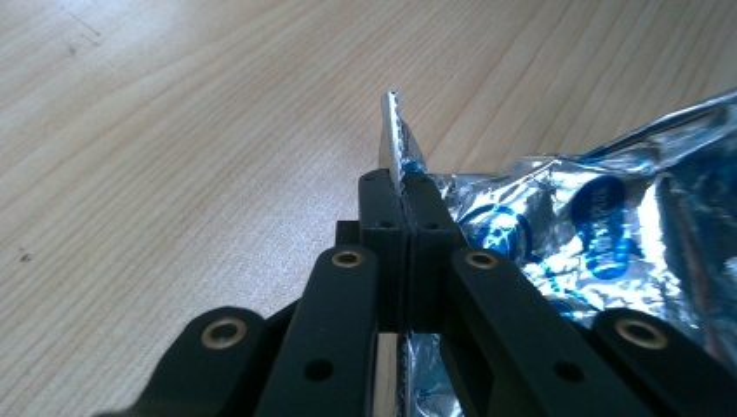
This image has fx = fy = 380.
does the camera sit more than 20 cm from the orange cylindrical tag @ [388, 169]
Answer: Not in frame
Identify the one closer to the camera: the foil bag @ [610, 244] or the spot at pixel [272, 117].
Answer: The foil bag @ [610, 244]
